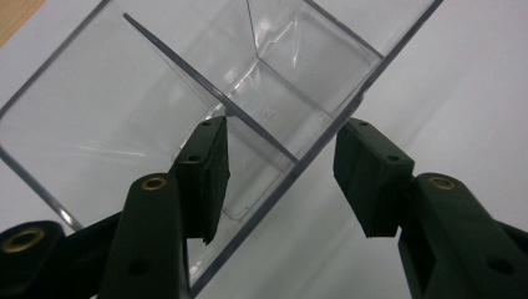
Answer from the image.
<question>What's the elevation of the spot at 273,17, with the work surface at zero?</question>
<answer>0 mm</answer>
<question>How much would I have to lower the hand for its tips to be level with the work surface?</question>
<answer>50 mm</answer>
